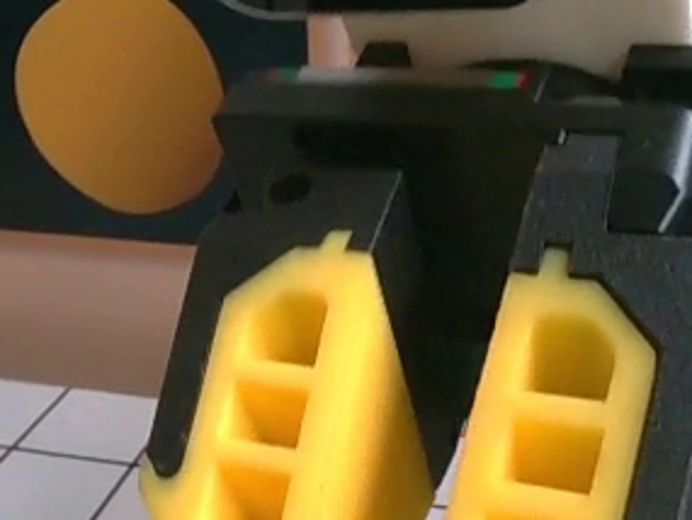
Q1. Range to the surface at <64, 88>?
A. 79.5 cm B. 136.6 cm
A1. A. 79.5 cm

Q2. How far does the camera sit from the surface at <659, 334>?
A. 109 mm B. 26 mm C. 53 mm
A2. A. 109 mm

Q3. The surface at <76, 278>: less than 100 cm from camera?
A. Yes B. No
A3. A. Yes

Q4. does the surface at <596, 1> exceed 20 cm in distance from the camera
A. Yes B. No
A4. B. No

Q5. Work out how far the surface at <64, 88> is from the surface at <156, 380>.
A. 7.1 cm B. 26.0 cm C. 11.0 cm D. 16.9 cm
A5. B. 26.0 cm

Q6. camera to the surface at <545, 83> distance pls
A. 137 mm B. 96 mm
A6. A. 137 mm

